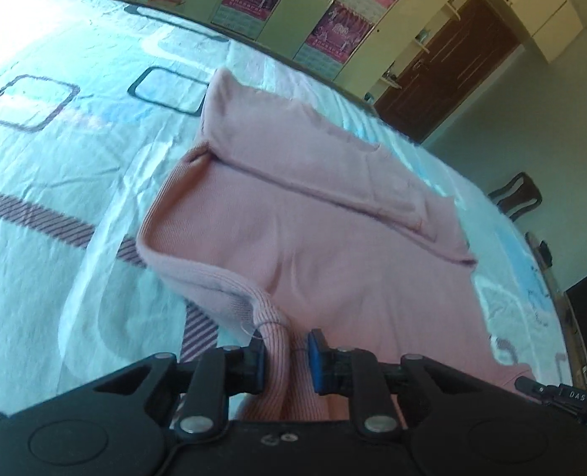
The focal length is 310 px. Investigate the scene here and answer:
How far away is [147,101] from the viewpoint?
0.331 metres

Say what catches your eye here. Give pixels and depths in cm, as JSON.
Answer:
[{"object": "pink sweater", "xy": [297, 212], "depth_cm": 34.4}, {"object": "bed sheet", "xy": [45, 153], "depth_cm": 21.3}]

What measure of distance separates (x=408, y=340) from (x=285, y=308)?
0.155m

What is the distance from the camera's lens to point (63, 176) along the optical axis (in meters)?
0.214

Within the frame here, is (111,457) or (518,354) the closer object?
(111,457)

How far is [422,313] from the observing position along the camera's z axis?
359 millimetres

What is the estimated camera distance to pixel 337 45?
2.241 metres

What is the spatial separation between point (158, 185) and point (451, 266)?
1.484 ft

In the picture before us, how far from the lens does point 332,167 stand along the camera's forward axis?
0.433m

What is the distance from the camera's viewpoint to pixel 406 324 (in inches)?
12.92

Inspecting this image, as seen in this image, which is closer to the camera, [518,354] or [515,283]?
[518,354]

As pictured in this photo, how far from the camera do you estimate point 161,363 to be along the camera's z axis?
0.086 metres

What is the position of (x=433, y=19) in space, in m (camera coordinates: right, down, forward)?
(1.323, -2.114, 2.225)

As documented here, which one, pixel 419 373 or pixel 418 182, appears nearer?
pixel 419 373

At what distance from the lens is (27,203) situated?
18.1 cm

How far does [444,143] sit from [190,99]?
3.646m

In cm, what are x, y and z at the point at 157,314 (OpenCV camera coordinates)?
(-9.4, 5.2, 19.7)

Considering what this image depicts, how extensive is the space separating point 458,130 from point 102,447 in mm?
3922
